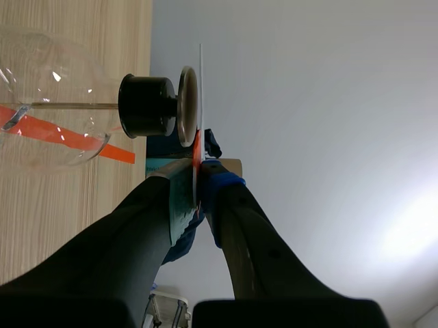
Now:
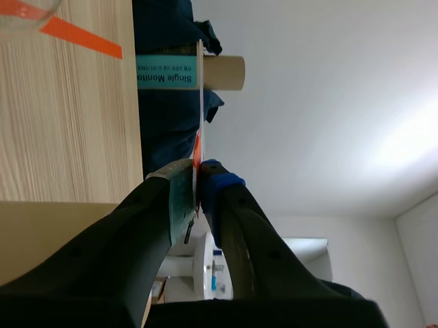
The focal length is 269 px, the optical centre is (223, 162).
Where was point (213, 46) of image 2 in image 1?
[213, 151]
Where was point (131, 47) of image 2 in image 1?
[143, 152]
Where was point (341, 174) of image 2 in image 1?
[345, 269]
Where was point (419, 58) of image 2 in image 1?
[399, 157]
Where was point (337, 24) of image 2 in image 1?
[322, 129]
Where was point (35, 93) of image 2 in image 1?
[62, 199]
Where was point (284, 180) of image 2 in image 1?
hidden
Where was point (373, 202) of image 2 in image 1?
[384, 302]
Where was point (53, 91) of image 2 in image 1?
[75, 196]
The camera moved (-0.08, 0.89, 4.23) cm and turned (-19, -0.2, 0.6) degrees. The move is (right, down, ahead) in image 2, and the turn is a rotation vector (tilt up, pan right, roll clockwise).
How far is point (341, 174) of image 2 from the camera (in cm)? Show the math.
Match in image 1: (345, 269)
Lens distortion: small
Without the rotation = (345, 269) rotated by (19, 0.2, -0.6) degrees = (338, 174)
Parallax in x = 338 − 341 = -3 px, too small to triangulate
Depth by eye ≈ 197.0 cm
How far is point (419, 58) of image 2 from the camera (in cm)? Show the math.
Match in image 1: (399, 157)
Lens distortion: small
Without the rotation = (399, 157) rotated by (19, 0.2, -0.6) degrees = (411, 62)
Parallax in x = 411 − 419 = -8 px, too small to triangulate
Depth by eye ≈ 112.0 cm
